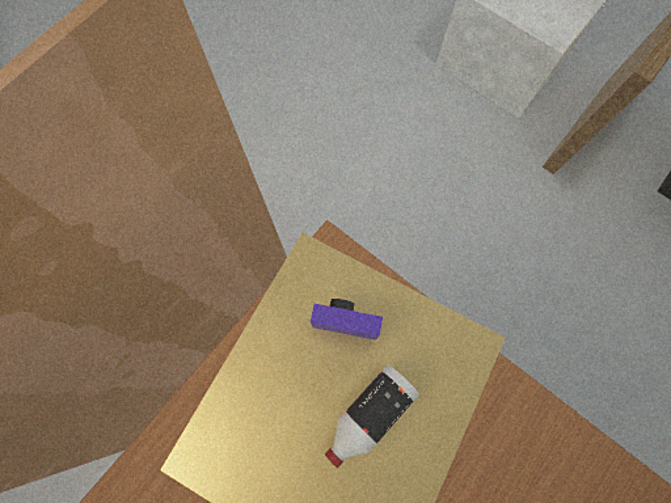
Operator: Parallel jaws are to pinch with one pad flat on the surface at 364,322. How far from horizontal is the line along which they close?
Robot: 90°
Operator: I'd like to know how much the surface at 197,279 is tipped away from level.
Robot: 90°
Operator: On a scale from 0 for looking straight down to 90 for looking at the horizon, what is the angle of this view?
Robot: 16°
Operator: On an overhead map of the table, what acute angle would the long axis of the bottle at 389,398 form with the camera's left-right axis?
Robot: 46°
